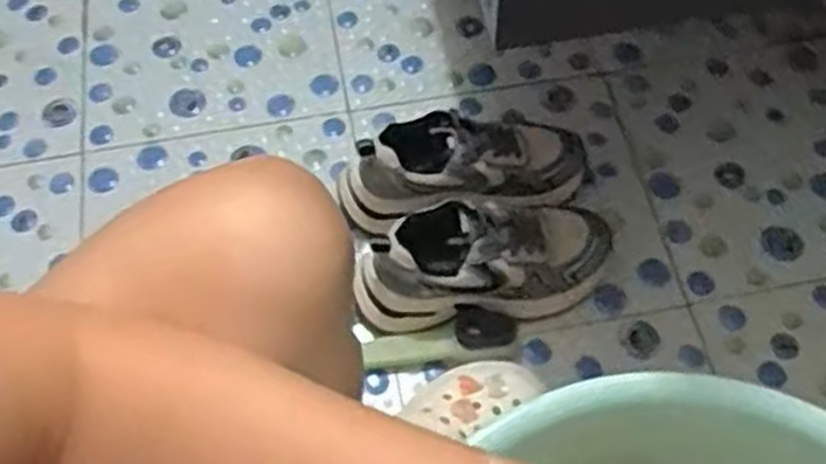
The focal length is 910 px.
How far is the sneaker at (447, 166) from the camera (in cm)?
92.9
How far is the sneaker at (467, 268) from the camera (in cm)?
87.1
